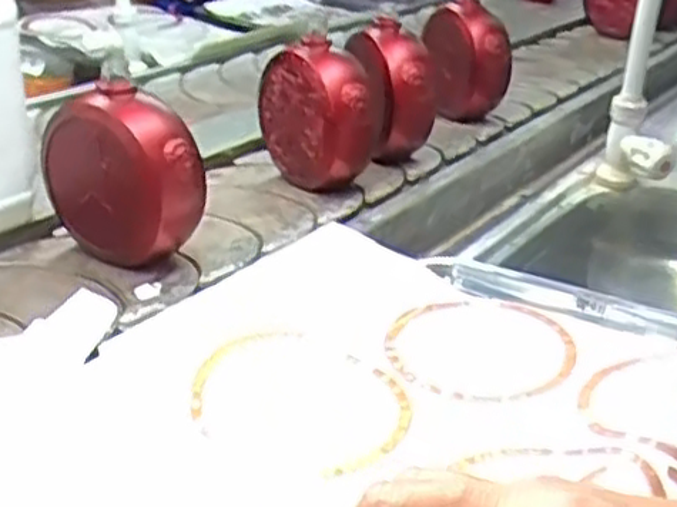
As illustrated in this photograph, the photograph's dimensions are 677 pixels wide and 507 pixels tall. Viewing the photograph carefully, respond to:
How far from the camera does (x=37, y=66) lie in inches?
59.85

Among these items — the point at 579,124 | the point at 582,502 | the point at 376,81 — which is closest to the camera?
the point at 582,502

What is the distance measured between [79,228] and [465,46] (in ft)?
1.87

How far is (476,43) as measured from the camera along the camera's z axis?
1.12m

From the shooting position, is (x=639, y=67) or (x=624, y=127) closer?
(x=624, y=127)

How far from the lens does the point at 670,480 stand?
488 mm

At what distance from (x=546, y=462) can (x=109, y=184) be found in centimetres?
40.0

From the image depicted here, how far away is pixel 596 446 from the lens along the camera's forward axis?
0.53 meters

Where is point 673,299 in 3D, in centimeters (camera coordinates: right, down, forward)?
(33.4, 4.6, 88.8)

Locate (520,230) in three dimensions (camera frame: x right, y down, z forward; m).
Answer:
(0.181, -0.023, 0.889)

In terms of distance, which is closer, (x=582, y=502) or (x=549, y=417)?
(x=582, y=502)

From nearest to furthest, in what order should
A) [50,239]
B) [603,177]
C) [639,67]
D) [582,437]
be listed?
[582,437] → [50,239] → [603,177] → [639,67]

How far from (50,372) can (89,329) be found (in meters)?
0.03

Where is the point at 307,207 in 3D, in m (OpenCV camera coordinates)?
(-0.030, -0.045, 0.867)

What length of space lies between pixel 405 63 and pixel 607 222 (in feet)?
0.92

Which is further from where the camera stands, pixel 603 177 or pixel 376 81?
pixel 603 177

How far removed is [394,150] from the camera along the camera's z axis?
3.285ft

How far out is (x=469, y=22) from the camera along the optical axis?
1.13 metres

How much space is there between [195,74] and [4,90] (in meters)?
0.56

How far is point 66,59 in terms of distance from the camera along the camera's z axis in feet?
5.06

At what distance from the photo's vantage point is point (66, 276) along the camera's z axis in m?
0.73

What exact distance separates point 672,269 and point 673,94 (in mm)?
602

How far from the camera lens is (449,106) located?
117.7cm
